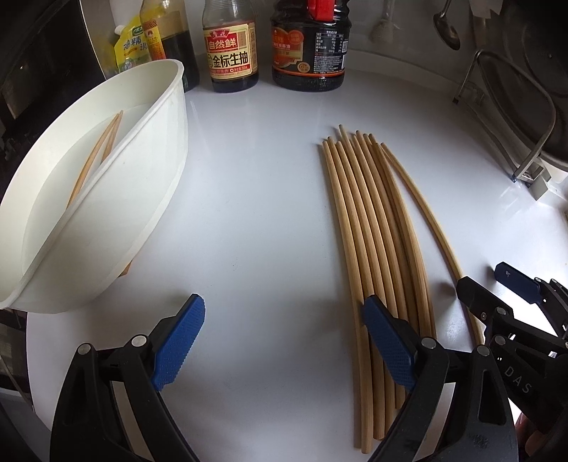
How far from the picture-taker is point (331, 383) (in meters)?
0.102

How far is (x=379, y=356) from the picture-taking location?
10.5 cm

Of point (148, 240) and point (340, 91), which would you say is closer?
point (148, 240)

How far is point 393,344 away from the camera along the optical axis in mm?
75

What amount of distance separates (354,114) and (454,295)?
21.0cm

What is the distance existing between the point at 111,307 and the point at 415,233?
236 millimetres

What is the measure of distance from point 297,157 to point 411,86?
32.2 centimetres

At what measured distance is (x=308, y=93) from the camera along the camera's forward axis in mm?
232

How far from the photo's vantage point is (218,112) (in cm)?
21.3

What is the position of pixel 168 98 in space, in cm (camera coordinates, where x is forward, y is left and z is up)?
(9.6, 6.9, 8.2)

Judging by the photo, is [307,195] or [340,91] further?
[340,91]

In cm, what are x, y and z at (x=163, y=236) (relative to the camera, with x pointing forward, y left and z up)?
(14.3, 8.9, 0.0)

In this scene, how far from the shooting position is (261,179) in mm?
165

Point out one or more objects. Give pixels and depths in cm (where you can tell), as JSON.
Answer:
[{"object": "dark appliance", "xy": [36, 71]}, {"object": "white divided bin", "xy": [142, 213], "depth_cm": 11.2}, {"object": "metal rack", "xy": [515, 124]}]

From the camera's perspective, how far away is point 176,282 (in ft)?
0.420

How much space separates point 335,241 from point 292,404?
0.107 m

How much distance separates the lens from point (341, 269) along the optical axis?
133mm

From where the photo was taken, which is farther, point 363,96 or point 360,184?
point 363,96
